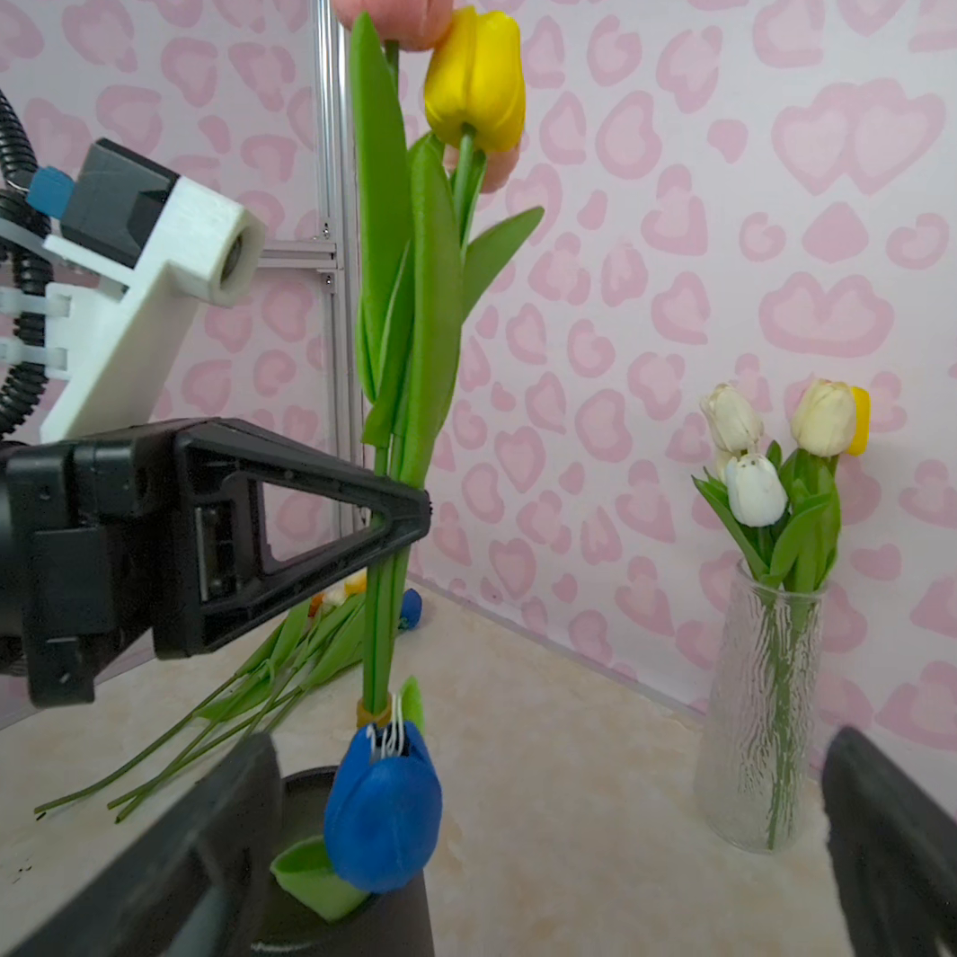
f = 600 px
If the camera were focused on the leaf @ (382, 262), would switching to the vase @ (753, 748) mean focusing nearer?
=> No.
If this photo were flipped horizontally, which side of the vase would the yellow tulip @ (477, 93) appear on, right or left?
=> Right.
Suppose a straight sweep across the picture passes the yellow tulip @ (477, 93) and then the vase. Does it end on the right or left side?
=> Right.
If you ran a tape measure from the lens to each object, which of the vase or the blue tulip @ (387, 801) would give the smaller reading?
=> The blue tulip.
